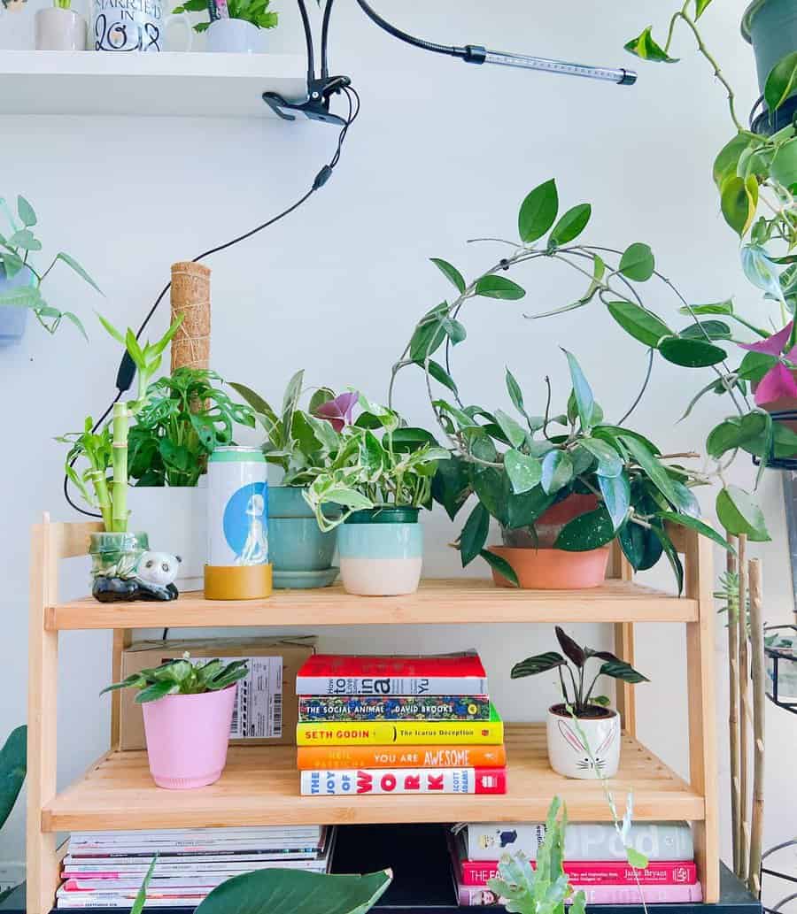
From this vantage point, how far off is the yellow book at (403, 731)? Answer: 44.7 inches
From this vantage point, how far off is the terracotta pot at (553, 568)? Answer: 46.9 inches
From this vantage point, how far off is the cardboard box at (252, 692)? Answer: 50.2 inches
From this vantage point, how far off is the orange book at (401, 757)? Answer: 44.3 inches
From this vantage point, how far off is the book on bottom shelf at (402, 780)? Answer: 43.9 inches
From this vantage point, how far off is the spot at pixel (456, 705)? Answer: 45.0 inches
